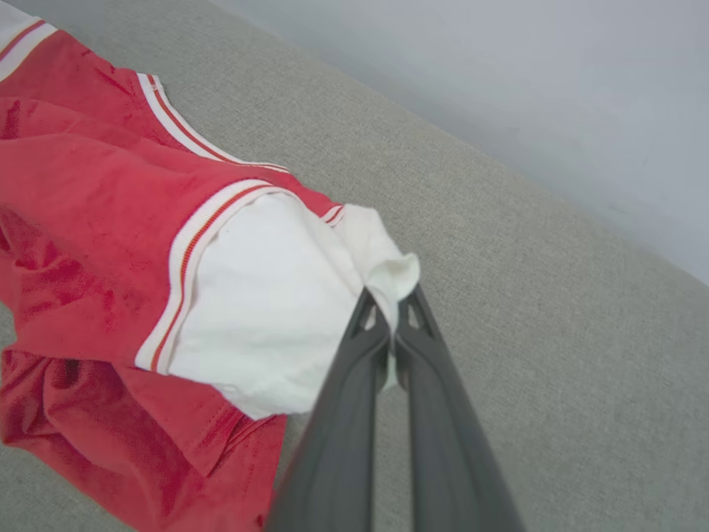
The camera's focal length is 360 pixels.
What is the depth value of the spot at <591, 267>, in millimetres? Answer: 283 mm
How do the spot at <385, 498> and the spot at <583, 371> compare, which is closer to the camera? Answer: The spot at <385, 498>
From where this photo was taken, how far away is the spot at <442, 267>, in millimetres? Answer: 264 mm
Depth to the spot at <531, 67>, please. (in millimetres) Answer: 375 mm
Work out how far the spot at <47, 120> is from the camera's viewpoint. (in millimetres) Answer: 244 mm
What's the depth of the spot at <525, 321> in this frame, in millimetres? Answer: 255 mm
